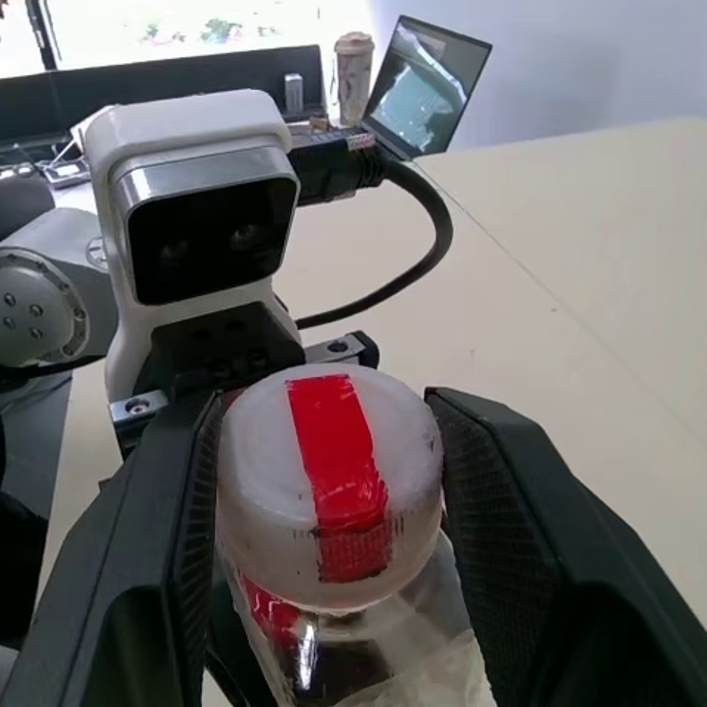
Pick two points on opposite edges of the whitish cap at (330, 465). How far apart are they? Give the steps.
True span ~ 3.9 cm
Opposite edges: (330, 366), (330, 609)
Apparent span = 609 - 366 = 243 px
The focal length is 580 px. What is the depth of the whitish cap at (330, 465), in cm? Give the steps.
Distance from the camera = focal length * true span / apparent span = 580 * 3.9 / 243 = 9.3 cm
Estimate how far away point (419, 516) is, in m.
0.085
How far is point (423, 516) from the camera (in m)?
0.085
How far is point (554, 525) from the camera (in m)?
0.064
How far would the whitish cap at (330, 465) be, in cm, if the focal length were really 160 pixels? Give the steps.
Distance from the camera = focal length * true span / apparent span = 160 * 3.9 / 243 = 2.6 cm
